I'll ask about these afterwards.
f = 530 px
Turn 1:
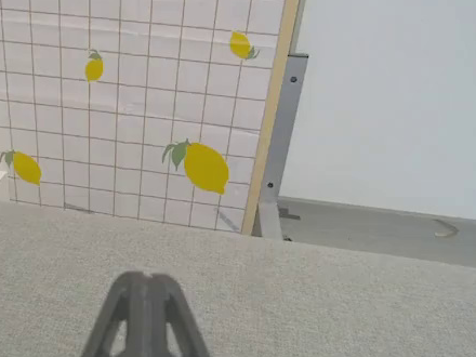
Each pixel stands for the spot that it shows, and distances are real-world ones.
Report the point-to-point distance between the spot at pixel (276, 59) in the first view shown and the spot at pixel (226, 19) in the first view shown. roughly 9.9 centimetres
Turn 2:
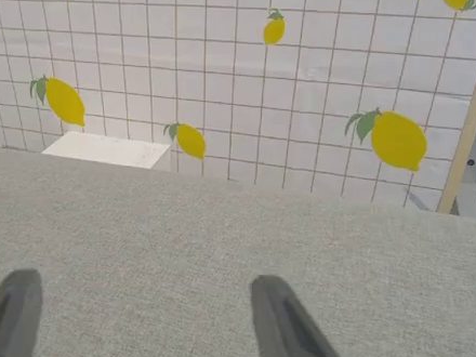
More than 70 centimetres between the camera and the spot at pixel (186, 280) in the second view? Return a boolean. false
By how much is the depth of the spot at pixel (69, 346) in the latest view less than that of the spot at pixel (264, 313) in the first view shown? 11.5 centimetres
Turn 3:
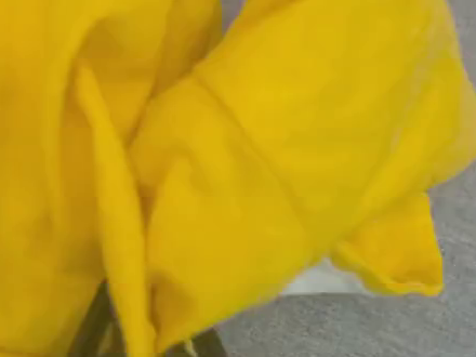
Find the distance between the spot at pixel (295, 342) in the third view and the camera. roughly 13.5 centimetres
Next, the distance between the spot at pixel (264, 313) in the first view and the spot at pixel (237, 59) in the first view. roughly 58.6 centimetres
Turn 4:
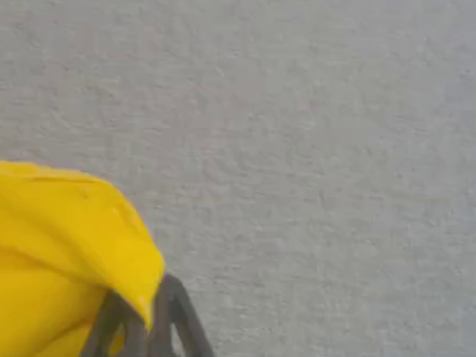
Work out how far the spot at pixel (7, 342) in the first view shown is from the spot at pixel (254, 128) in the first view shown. roughly 68.2 centimetres
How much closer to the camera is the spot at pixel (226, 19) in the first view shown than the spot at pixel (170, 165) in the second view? 14.4 centimetres
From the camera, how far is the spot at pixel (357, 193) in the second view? roughly 92.7 centimetres
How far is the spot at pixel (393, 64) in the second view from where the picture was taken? roughly 84.3 centimetres
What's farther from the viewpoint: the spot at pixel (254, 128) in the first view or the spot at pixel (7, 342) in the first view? the spot at pixel (254, 128) in the first view
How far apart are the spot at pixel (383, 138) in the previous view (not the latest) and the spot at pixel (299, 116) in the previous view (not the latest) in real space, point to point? roughly 1.7 centimetres
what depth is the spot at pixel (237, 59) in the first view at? roughly 88.3 centimetres
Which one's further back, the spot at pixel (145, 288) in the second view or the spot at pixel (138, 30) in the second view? the spot at pixel (138, 30) in the second view
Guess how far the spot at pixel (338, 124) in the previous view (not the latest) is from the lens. roughly 9.4 centimetres
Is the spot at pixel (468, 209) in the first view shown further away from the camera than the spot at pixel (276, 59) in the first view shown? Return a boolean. true
